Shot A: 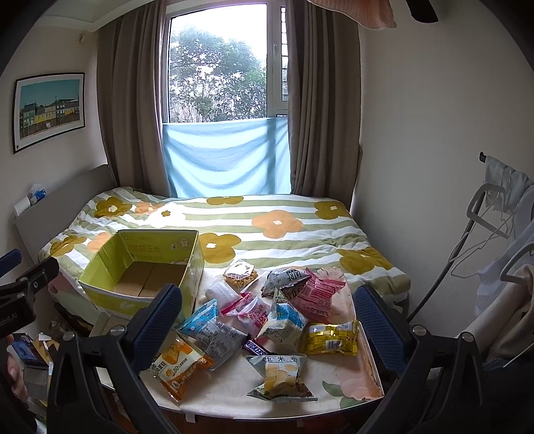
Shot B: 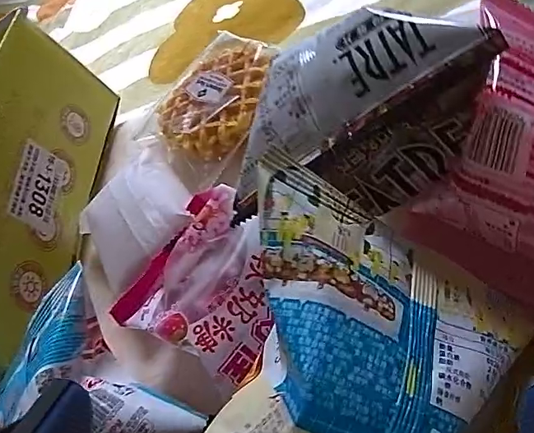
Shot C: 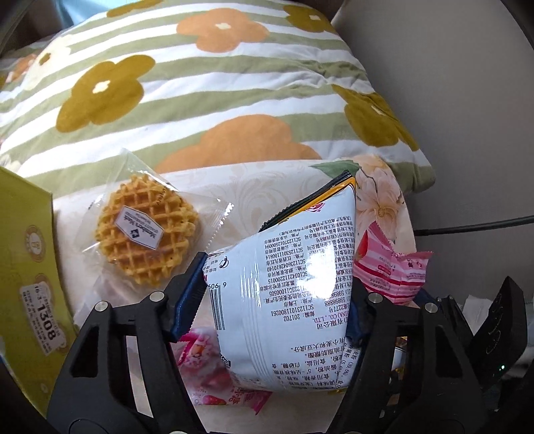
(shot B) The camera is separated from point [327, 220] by 152mm.
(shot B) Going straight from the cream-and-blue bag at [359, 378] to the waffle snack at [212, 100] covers 210mm.
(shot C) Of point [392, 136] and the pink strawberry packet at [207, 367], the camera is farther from point [392, 136].
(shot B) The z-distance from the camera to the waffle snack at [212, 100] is 294mm.
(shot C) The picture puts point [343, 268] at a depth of 70mm.
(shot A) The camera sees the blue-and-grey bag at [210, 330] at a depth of 346mm.
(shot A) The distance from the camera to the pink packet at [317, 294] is 439mm.
